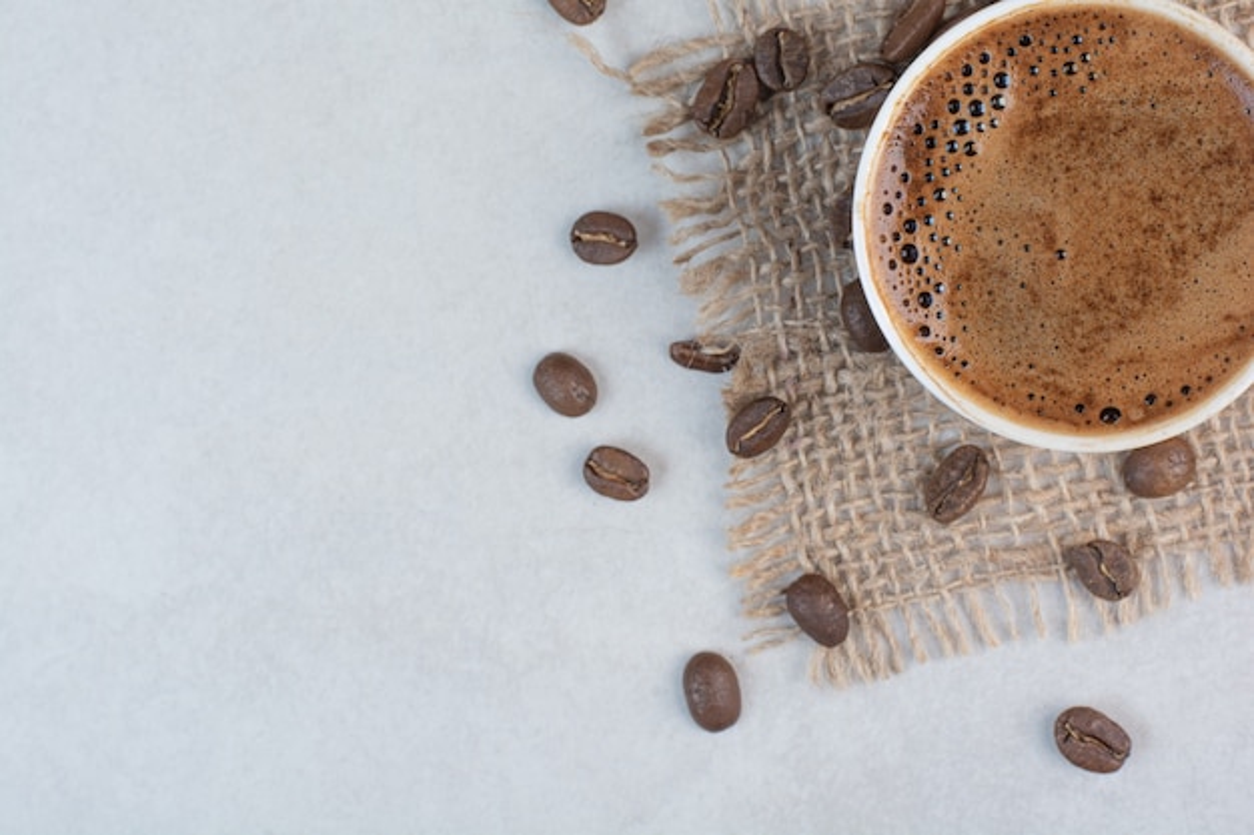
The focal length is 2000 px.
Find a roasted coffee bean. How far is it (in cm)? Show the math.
Pixel: (728, 99)
Endpoints: (712, 135), (744, 61)
Size in pixels = √((744 - 712)² + (135 - 61)²) = 81 px
Real size ≈ 1.2 cm
Depth = focal length · real size / size in pixels = 2000 · 1.2 / 81 = 29.6 cm
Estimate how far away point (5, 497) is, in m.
0.317
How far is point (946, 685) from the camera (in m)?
0.309
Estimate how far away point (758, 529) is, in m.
0.309
